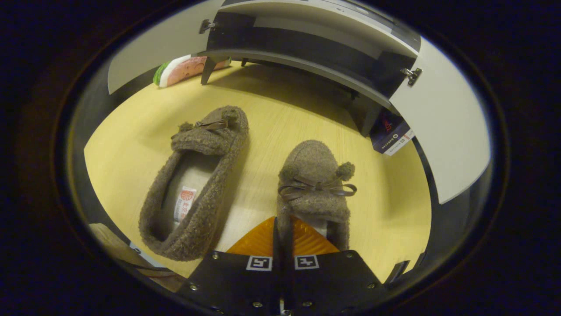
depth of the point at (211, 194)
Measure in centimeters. about 11 cm
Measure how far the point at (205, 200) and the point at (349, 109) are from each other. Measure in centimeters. about 41 cm
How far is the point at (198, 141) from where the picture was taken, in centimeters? about 12 cm
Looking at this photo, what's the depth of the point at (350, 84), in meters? about 0.19 m
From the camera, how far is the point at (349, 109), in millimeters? about 350 mm
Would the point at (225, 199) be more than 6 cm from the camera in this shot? yes
